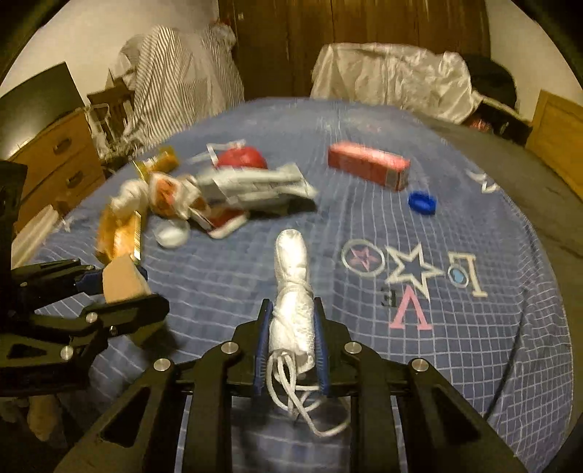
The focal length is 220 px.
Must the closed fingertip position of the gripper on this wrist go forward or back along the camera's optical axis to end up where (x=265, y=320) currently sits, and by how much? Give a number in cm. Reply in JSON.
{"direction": "back", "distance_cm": 2.9}

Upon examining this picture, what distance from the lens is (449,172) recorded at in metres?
0.333

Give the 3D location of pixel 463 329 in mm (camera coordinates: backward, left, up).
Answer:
(-127, -133, -62)

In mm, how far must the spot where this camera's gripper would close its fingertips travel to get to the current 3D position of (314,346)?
38

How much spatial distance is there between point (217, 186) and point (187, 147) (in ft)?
1.214

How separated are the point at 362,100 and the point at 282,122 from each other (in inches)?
36.29

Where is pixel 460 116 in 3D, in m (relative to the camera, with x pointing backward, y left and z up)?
(-0.863, -1.010, 0.790)

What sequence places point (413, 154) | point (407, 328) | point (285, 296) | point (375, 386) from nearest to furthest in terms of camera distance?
point (375, 386), point (285, 296), point (407, 328), point (413, 154)

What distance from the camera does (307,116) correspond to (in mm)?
629

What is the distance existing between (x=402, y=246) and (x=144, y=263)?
0.249 metres

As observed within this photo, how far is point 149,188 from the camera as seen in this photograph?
228mm

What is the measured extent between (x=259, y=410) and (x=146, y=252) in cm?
18.3

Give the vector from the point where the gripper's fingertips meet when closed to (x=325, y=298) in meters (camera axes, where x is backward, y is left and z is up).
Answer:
(-0.026, -0.023, 0.002)

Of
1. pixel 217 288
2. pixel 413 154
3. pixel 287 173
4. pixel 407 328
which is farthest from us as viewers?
pixel 413 154

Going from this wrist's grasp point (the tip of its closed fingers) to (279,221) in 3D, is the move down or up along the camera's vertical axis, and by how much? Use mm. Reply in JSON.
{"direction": "up", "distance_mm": 65}

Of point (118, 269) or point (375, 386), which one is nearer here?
point (375, 386)

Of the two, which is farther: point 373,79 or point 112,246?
point 373,79

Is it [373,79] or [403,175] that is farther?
[373,79]

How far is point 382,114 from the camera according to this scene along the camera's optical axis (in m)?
0.725

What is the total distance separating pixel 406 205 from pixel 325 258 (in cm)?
14.8

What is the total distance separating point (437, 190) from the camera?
0.925 ft

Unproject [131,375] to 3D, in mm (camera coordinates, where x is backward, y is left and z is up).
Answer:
(-108, 111, -88)

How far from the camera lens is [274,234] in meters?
0.209

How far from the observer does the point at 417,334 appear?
13.1 centimetres

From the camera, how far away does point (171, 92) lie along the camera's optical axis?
98.9cm

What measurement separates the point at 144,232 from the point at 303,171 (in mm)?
237

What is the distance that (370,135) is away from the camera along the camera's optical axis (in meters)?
0.475
